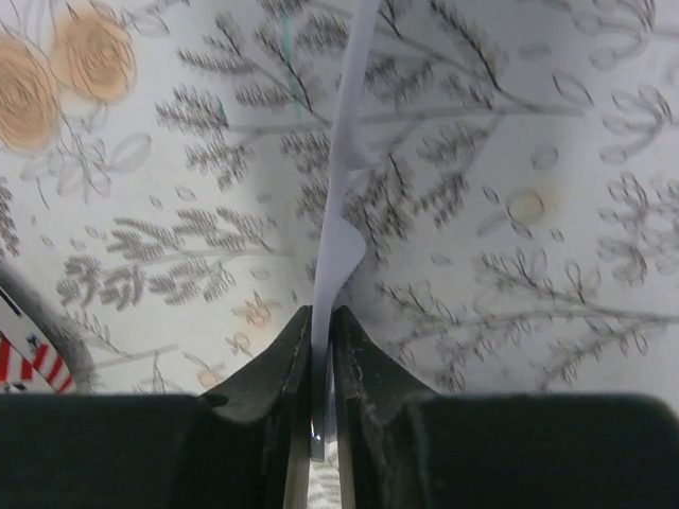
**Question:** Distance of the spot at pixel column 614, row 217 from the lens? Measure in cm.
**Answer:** That's 12 cm.

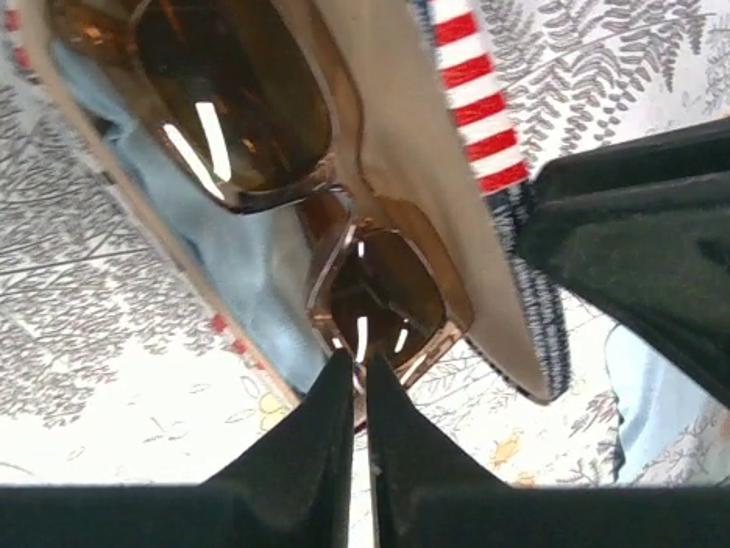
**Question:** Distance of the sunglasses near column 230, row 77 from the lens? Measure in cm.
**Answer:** That's 12 cm.

